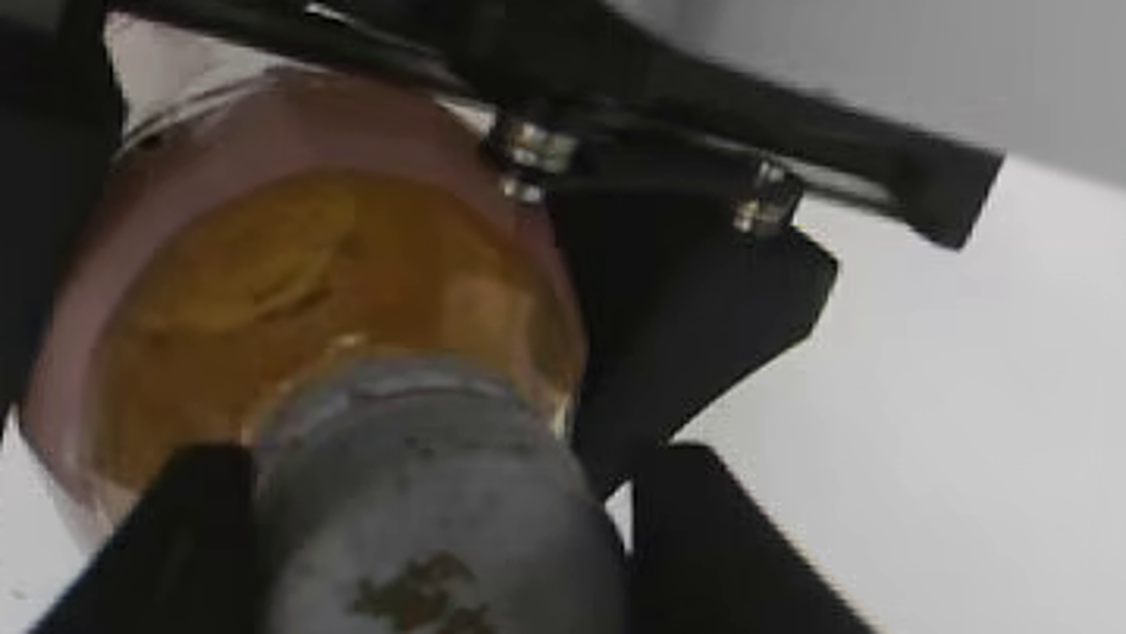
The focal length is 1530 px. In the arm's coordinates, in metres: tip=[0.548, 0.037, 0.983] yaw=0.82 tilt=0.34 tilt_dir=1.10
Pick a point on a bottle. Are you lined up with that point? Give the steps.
Bottle: at (312, 284)
Going straight down, the gripper lands at: (447, 563)
Offset right in the picture: about -0.002 m
Offset up in the picture: about 0.011 m
Picture right, in the arm's axes = (cos(yaw), sin(yaw)) = (cos(0.82), sin(0.82)) = (0.682, 0.731)
Picture up, in the arm's axes = (-sin(yaw), cos(yaw)) = (-0.731, 0.682)
Move = offset right * picture right + offset up * picture up = -0.002 * (0.682, 0.731) + 0.011 * (-0.731, 0.682) = (-0.009, 0.006) m
Goal = tip + move = (0.548, 0.037) + (-0.009, 0.006) = (0.539, 0.043) m
Distance to move = sqrt((-0.009)^2 + 0.006^2) = 0.011 m
Lined up (within 0.02 m)? 0.011 < 0.02, so yes
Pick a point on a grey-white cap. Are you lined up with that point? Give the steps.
Grey-white cap: at (443, 550)
Going straight down, the gripper lands at: (447, 563)
Offset right in the picture: about -0.004 m
Offset up in the picture: about 0.007 m
Picture right, in the arm's axes = (cos(yaw), sin(yaw)) = (cos(0.82), sin(0.82)) = (0.682, 0.731)
Picture up, in the arm's axes = (-sin(yaw), cos(yaw)) = (-0.731, 0.682)
Move = offset right * picture right + offset up * picture up = -0.004 * (0.682, 0.731) + 0.007 * (-0.731, 0.682) = (-0.008, 0.002) m
Goal = tip + move = (0.548, 0.037) + (-0.008, 0.002) = (0.540, 0.039) m
Distance to move = sqrt((-0.008)^2 + 0.002^2) = 0.008 m
Lined up (within 0.02 m)? 0.008 < 0.02, so yes
